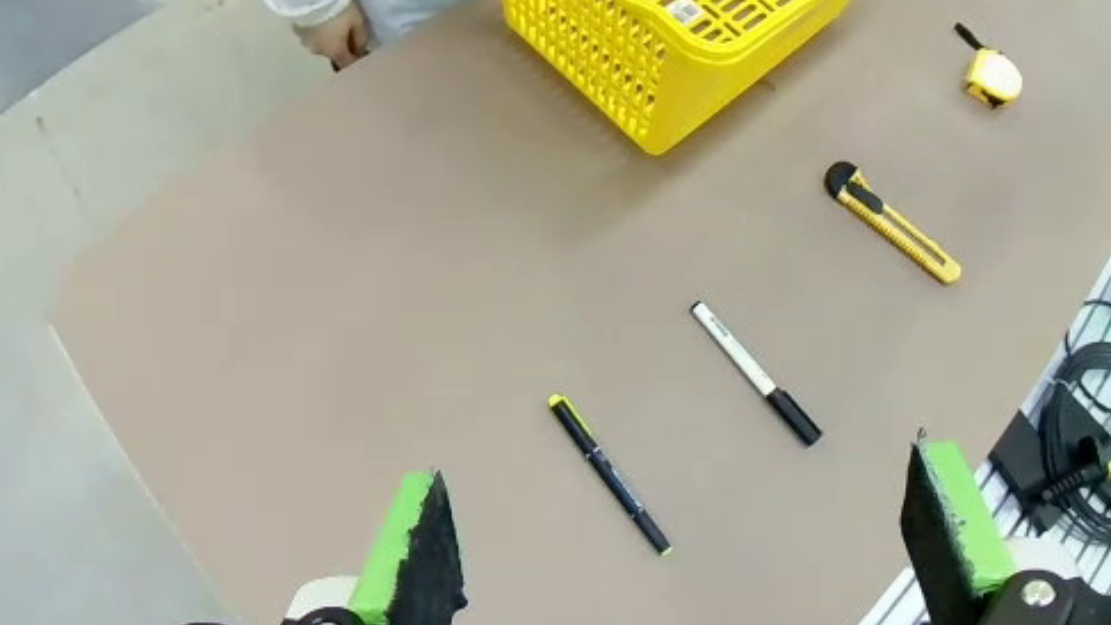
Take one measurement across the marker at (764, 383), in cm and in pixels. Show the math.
True size ≈ 13.7 cm
Endpoints: (694, 304), (815, 440)
Apparent size = √((815 - 694)² + (440 - 304)²) = 182 px
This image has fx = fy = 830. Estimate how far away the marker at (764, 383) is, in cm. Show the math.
Depth = focal length × true size / apparent size = 830 × 13.7 / 182 = 62.5 cm
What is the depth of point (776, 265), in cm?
65.1
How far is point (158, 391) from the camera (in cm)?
51.9
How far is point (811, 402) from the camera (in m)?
0.60
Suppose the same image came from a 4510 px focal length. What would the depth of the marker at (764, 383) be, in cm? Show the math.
Depth = focal length × true size / apparent size = 4510 × 13.7 / 182 = 339.5 cm
